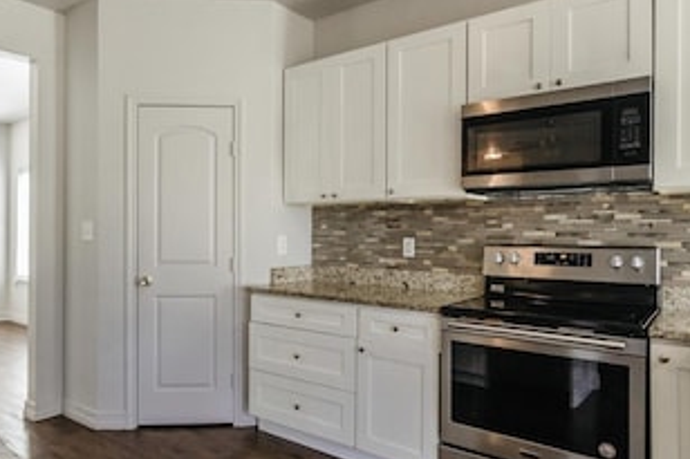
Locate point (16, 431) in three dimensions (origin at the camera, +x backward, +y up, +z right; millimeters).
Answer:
(-3072, -1213, -1983)

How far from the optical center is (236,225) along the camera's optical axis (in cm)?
330

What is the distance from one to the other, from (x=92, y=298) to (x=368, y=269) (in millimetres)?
1706

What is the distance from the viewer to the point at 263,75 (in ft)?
11.0

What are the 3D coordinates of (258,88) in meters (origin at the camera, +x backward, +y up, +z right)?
(-3.34, 0.86, -0.55)

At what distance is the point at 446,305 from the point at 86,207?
2.27 meters

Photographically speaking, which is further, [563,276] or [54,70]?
[54,70]

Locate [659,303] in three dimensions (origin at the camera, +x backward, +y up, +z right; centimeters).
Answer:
(-242, -31, 128)

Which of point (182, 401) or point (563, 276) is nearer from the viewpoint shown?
point (563, 276)

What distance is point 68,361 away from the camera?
338 cm

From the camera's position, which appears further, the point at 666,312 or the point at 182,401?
the point at 182,401

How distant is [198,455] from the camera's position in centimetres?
280

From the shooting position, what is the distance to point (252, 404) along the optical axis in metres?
3.14

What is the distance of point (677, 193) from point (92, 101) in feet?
10.1

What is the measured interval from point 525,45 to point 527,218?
2.62 feet

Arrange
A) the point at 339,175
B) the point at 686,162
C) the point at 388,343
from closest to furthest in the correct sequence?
the point at 686,162
the point at 388,343
the point at 339,175

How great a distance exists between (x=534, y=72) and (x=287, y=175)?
1519 mm

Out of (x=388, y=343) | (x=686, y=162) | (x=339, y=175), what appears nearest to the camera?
(x=686, y=162)

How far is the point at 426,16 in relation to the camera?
3.18 meters

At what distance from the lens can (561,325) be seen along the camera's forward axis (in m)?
2.13

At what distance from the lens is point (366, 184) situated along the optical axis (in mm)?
3015

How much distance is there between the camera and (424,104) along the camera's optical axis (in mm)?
2803

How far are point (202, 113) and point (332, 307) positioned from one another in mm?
1456
